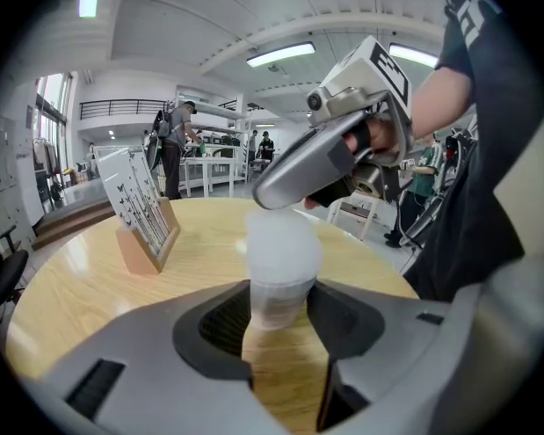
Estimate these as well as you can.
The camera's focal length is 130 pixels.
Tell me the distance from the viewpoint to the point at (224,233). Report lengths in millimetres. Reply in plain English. From the lens, the point at (224,233) is about 219 mm away.
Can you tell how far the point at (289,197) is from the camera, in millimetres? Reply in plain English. From the lens, the point at (289,197) is about 110 mm away.
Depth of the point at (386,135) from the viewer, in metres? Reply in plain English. The point at (386,135) has a depth from the camera of 0.096 m.
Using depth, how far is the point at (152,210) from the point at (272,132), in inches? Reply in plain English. The straight-line distance between the point at (152,210) and the point at (272,132) is 228.8 in.
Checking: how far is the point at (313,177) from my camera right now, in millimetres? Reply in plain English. In camera coordinates, the point at (313,177) has a depth of 102 mm.
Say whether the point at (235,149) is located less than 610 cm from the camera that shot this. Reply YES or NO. YES.
